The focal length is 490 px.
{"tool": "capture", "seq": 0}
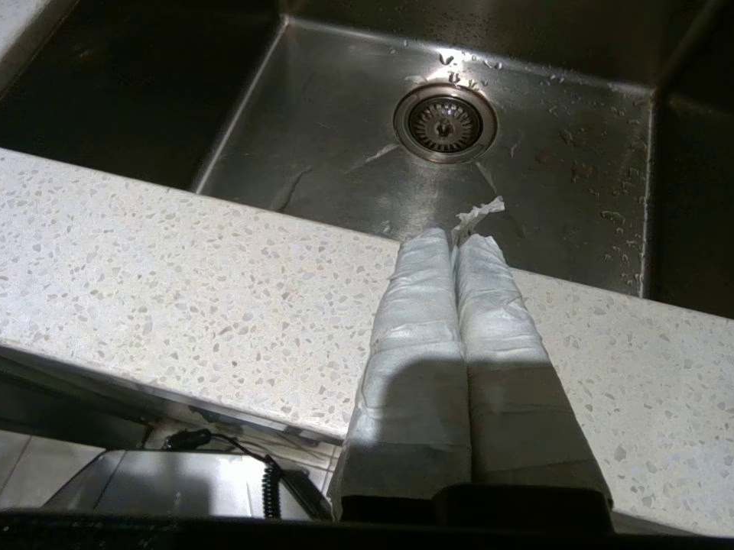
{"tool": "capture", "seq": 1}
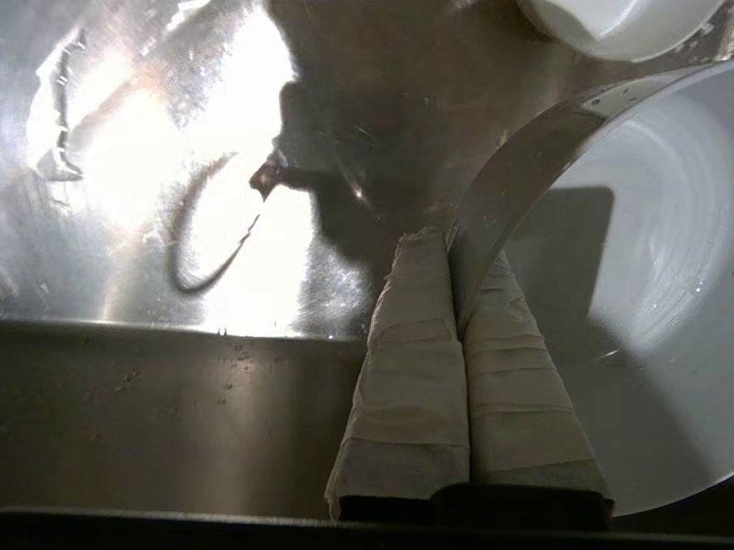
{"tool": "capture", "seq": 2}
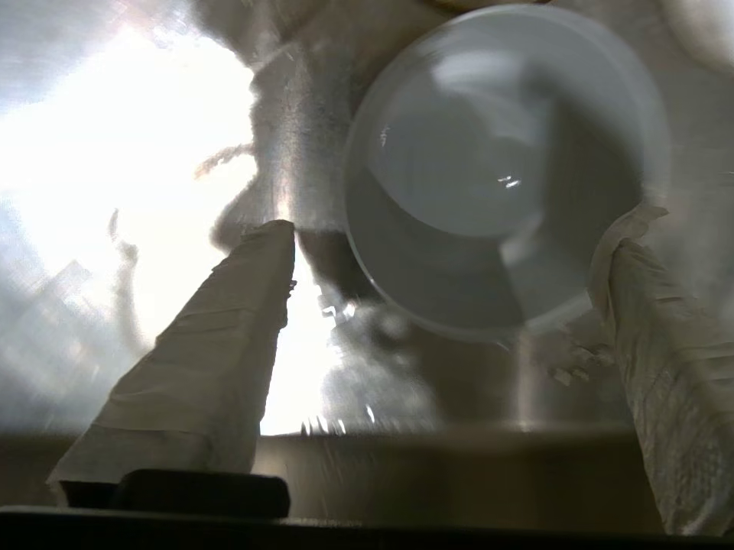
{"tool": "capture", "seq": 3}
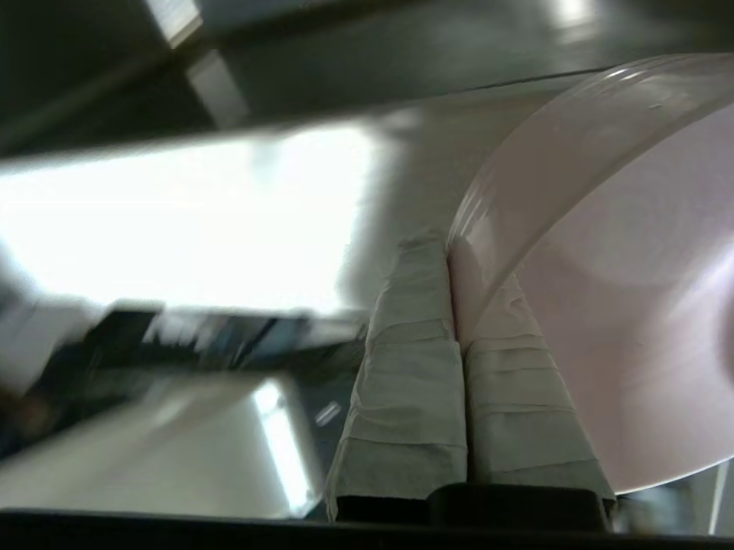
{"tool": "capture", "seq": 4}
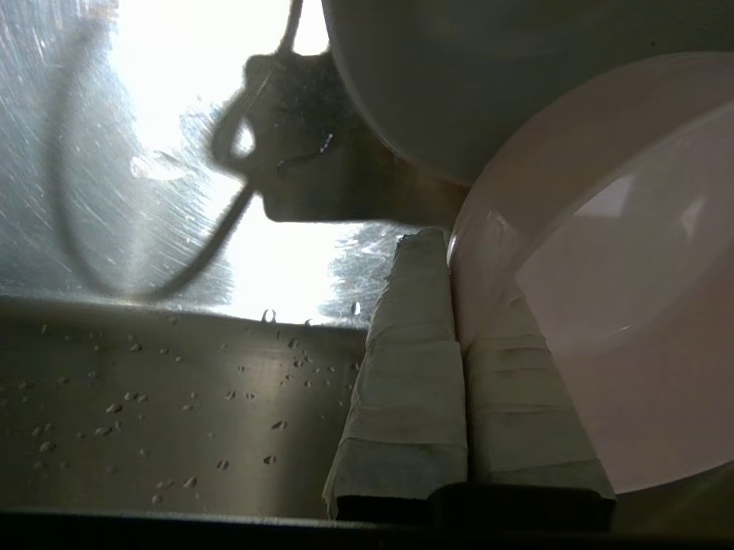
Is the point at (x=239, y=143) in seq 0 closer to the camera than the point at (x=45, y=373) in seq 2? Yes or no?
no

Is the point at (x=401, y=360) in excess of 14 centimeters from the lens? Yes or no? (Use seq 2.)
yes

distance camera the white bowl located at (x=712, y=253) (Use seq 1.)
16.8 centimeters

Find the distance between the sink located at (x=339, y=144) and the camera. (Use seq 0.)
56.0 centimeters

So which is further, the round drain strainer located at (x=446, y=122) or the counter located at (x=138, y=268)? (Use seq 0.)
the round drain strainer

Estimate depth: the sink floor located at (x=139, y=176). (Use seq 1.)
27.7 centimeters

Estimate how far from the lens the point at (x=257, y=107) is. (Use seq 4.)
15.1 centimeters

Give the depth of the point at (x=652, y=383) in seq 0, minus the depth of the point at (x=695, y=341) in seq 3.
5.5 centimeters

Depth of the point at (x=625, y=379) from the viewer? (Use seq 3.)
15.7 centimeters

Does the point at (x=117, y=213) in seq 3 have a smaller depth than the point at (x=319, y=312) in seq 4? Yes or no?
no

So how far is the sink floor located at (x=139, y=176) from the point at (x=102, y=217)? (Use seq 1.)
3.1 centimeters

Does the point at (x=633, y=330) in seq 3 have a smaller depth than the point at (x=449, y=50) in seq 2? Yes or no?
yes

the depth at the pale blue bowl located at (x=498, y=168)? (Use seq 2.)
22.9 centimeters

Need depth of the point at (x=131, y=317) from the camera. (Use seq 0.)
23.6 centimeters

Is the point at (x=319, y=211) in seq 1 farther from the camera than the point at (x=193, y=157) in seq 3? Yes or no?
yes

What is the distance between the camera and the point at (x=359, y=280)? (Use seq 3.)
23.4 centimeters

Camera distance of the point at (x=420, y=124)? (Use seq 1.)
28.8 centimeters

